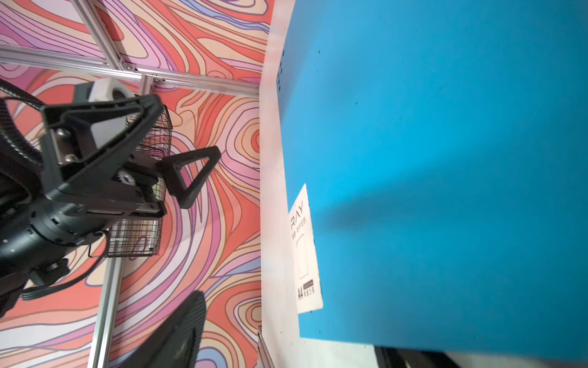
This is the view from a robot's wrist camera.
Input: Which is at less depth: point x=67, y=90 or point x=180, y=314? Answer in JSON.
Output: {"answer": "point x=180, y=314"}
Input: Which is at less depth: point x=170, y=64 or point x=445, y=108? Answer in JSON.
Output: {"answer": "point x=445, y=108"}
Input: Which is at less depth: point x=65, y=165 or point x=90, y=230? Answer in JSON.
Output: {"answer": "point x=65, y=165"}
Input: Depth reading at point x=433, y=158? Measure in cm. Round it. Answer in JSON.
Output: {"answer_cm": 6}
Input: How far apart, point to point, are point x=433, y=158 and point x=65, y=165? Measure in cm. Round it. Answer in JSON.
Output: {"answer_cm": 21}
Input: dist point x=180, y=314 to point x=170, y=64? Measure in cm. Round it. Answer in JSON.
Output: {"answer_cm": 81}
